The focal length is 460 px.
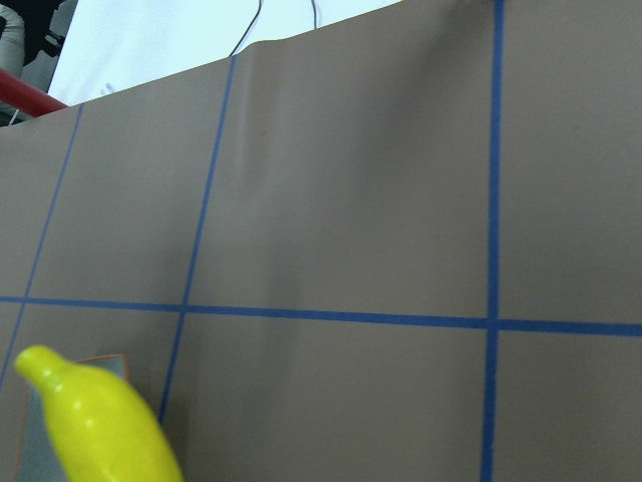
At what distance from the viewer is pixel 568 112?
44.1 centimetres

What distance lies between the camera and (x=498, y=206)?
45.2cm

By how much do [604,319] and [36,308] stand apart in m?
0.755

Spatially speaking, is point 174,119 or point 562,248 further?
point 174,119

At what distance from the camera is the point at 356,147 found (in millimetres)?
550

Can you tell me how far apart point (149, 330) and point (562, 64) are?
56.9 cm

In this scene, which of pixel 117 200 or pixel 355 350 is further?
pixel 117 200

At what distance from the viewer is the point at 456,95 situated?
0.509m

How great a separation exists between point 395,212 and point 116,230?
427mm

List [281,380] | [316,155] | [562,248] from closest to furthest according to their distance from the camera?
1. [562,248]
2. [281,380]
3. [316,155]

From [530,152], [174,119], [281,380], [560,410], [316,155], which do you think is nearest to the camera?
[560,410]

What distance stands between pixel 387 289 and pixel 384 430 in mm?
137

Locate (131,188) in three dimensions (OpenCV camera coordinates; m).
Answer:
(-0.287, -0.078, 0.701)

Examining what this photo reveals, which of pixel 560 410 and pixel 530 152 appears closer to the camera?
pixel 560 410

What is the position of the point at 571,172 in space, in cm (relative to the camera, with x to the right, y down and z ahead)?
(23.0, -6.2, 42.5)

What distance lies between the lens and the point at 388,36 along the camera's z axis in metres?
0.573

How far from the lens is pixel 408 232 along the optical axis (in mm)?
492

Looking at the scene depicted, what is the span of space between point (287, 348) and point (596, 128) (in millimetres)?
378

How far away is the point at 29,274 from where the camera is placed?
74.9 cm

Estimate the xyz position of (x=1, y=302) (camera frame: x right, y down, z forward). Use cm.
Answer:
(-52.8, 10.4, 76.1)

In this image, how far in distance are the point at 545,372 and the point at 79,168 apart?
74.6cm

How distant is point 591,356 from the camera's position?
1.213 ft

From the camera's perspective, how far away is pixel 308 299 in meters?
0.521
